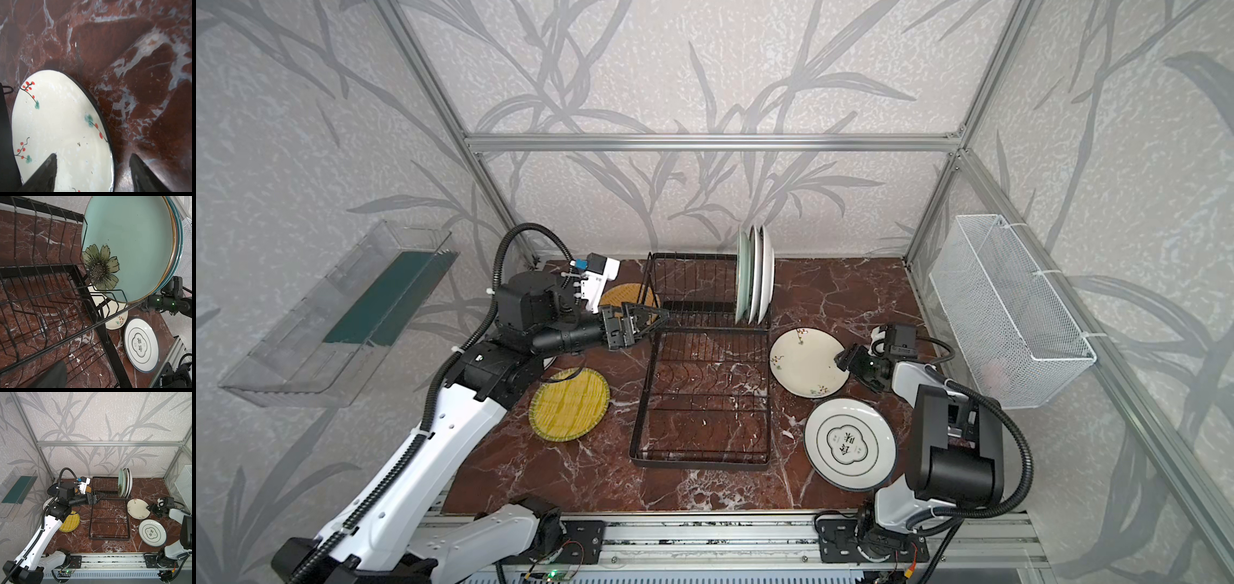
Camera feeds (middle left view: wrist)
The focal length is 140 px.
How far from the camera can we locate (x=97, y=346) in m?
0.472

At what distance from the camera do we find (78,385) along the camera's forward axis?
398 mm

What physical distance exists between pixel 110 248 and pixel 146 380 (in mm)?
486

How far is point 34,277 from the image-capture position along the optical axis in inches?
18.58

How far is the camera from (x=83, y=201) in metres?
0.643

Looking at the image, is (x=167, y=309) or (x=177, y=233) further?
(x=167, y=309)

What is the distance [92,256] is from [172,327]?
2.299 feet

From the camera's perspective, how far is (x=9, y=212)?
1.735 feet

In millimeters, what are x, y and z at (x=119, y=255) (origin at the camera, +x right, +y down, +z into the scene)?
(45, -64, 260)

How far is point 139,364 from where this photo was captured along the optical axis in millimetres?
508

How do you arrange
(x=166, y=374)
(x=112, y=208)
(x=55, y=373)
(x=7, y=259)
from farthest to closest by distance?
(x=166, y=374) → (x=7, y=259) → (x=112, y=208) → (x=55, y=373)

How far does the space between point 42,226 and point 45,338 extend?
376 mm

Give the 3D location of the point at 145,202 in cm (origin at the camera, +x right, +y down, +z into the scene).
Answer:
(7.5, -12.8, 19.8)

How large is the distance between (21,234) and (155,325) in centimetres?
64.3

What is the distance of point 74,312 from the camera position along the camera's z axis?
48.5 cm

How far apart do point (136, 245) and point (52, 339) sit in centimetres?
32.2

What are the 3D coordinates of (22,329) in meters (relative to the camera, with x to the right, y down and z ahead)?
(-0.166, 0.084, 0.400)

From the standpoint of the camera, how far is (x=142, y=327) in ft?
1.959

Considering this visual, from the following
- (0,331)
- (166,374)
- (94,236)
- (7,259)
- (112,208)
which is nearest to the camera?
(112,208)

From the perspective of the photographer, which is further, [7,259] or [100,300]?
[100,300]

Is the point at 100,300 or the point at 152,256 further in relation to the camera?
the point at 100,300

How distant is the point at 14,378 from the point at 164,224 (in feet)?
1.326

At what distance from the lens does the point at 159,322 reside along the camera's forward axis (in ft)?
2.297
